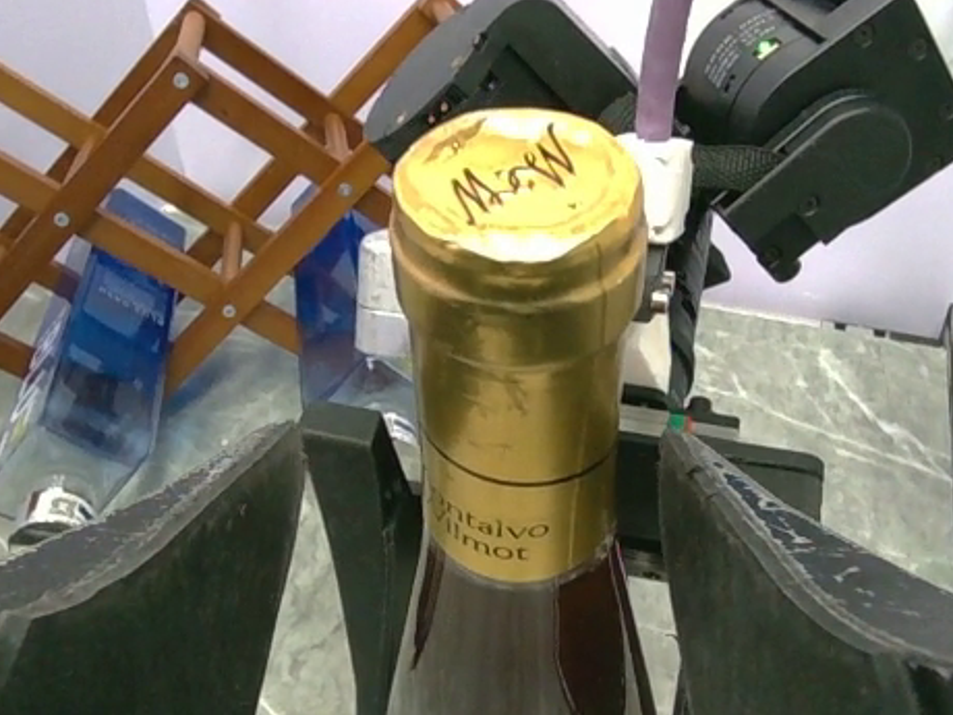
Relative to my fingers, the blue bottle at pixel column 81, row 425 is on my left.
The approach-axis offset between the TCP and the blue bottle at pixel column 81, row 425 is 16 centimetres.
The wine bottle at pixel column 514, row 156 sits 5 centimetres from the gripper's fingertips.
